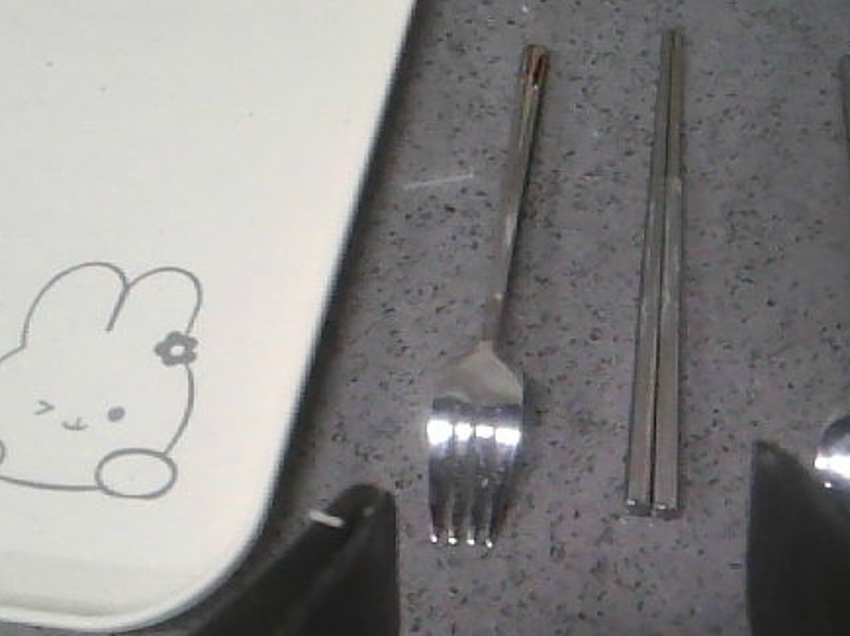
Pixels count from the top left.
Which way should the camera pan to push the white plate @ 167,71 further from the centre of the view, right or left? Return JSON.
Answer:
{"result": "right"}
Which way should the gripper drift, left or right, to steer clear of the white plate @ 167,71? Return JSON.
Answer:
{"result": "right"}
